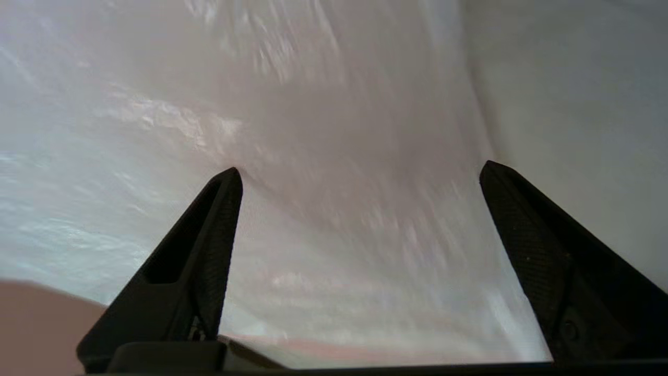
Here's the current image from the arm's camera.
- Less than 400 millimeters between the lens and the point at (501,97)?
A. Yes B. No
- A.
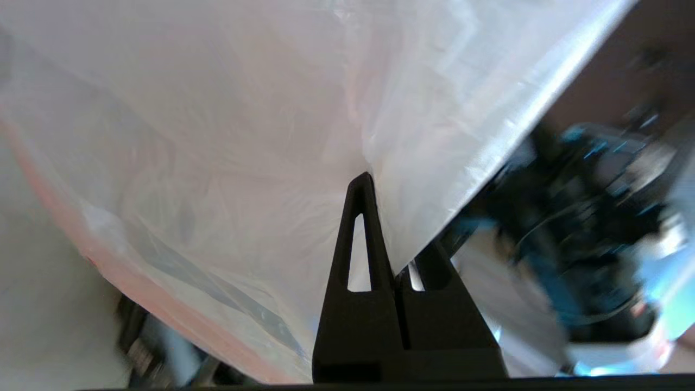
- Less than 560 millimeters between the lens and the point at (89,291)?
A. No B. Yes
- A.
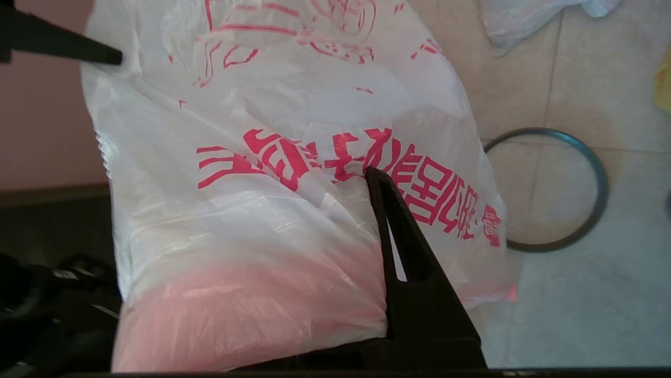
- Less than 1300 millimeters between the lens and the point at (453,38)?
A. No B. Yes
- B.
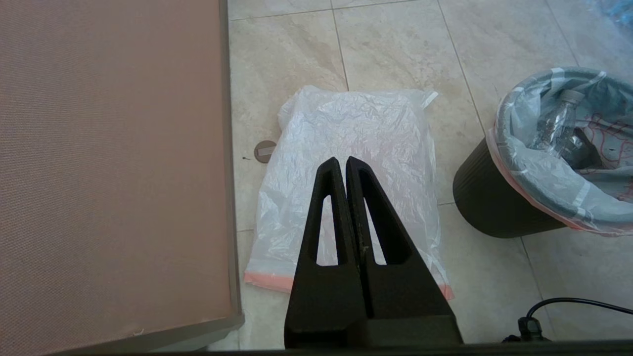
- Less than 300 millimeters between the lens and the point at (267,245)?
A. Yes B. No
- B.
